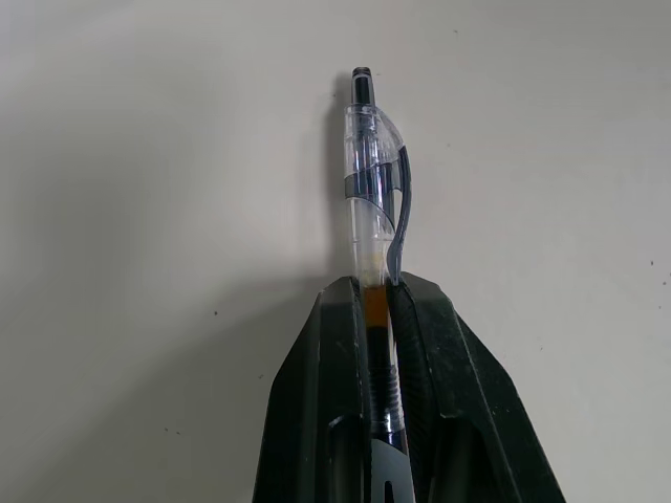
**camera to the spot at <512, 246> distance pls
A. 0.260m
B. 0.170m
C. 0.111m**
C

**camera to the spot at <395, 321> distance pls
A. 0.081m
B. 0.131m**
A

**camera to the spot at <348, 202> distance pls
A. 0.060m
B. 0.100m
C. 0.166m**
B

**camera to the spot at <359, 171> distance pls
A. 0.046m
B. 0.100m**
B

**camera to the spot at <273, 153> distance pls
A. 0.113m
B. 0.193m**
A

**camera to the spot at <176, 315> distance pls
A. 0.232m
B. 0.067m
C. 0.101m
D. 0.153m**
C

